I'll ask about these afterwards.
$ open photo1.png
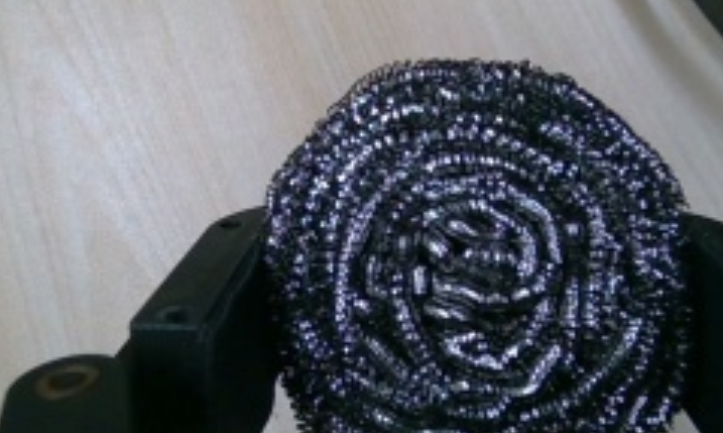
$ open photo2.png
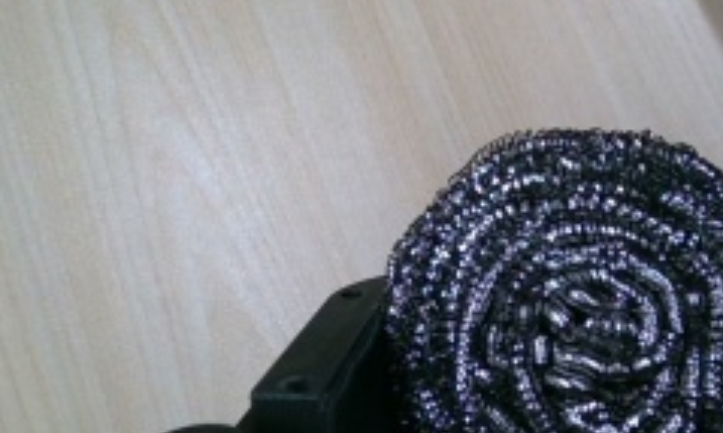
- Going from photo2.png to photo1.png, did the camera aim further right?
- yes
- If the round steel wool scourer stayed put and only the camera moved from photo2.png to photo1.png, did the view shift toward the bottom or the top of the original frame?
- the bottom
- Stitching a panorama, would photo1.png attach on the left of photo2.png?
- no
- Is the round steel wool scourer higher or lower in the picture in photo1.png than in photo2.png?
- higher
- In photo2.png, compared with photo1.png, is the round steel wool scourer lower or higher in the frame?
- lower
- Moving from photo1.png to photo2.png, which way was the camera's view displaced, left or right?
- left
